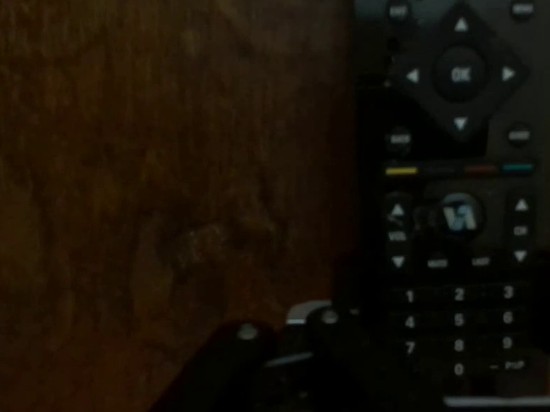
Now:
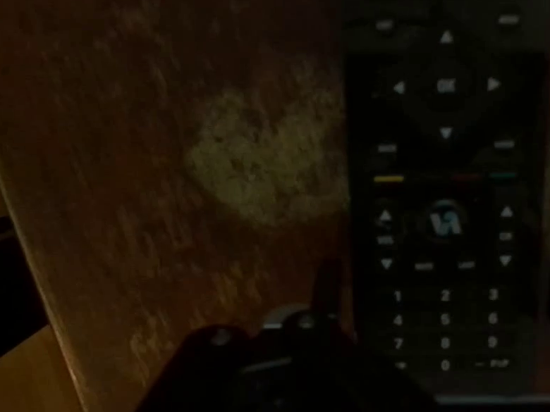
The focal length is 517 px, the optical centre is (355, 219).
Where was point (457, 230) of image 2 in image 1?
moved
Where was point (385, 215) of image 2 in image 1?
moved
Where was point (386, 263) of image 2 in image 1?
moved
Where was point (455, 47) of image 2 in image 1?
moved
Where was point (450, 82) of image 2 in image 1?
moved
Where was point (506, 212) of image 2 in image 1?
moved
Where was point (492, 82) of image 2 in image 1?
moved
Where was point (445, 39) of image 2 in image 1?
moved
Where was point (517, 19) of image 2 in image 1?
moved
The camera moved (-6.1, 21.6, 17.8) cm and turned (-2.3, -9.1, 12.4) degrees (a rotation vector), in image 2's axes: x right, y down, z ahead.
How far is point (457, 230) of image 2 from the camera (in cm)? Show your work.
Match in image 1: it moved, so can't triangulate
Depth by eye ≈ 15.0 cm
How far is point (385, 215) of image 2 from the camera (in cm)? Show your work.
Match in image 1: it moved, so can't triangulate
Depth by eye ≈ 14.9 cm
